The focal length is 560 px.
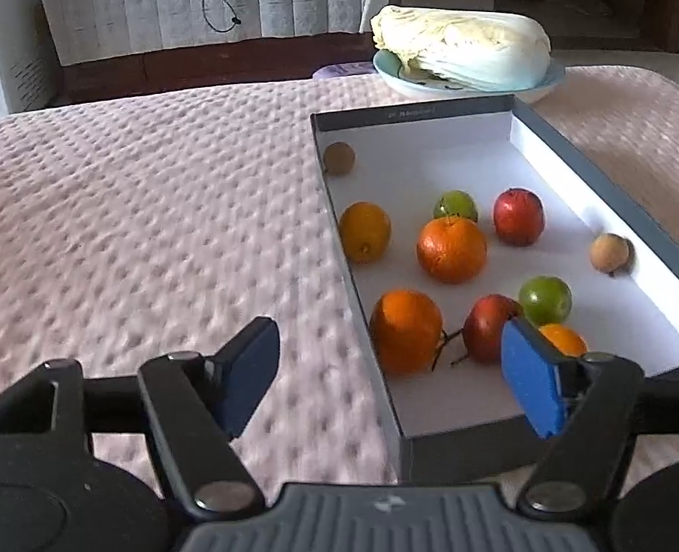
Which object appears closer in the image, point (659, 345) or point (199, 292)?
point (659, 345)

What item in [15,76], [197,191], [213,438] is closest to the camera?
[213,438]

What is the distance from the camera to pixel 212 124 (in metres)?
0.519

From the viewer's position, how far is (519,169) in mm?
417

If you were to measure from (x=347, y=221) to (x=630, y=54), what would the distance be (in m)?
2.526

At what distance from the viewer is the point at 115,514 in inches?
2.24

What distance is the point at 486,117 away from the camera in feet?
1.442

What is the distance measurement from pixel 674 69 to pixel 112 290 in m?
2.558

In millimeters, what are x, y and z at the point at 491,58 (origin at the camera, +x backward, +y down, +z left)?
(-490, -205, -144)

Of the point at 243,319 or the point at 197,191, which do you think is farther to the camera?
the point at 197,191

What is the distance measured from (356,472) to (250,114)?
1.314 ft

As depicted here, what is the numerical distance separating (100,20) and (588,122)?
1.712m

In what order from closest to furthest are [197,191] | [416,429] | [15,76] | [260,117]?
[416,429]
[197,191]
[260,117]
[15,76]

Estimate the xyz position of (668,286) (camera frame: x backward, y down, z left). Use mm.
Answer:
(-270, 11, -179)

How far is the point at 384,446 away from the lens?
0.770 ft

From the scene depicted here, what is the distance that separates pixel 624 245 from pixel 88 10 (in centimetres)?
187.0

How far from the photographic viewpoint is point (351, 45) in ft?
5.730

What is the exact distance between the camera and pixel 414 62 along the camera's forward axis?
559 mm

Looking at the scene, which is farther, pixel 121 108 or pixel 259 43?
pixel 259 43

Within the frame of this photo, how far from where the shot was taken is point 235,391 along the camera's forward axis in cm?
11.6

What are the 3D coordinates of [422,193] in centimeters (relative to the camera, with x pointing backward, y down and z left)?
(-39.2, -5.8, -5.9)

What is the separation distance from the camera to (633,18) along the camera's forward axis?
8.304ft

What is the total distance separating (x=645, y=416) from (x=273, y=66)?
184.5cm
